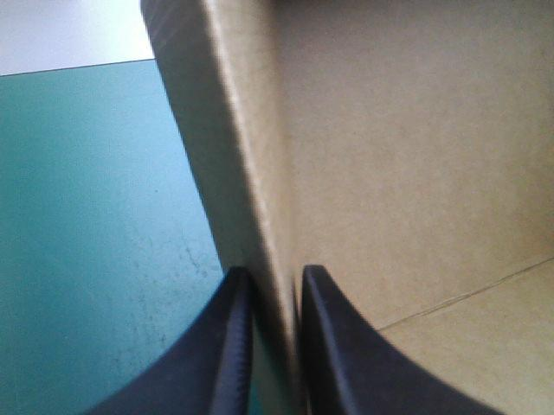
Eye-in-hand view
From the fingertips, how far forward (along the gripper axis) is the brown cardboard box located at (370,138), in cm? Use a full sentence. Counting only the direction the gripper points, the brown cardboard box located at (370,138) is ahead of the jaw tips by 8.5 cm.
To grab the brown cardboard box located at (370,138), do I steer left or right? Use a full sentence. The side of the gripper that the brown cardboard box located at (370,138) is on is the right.
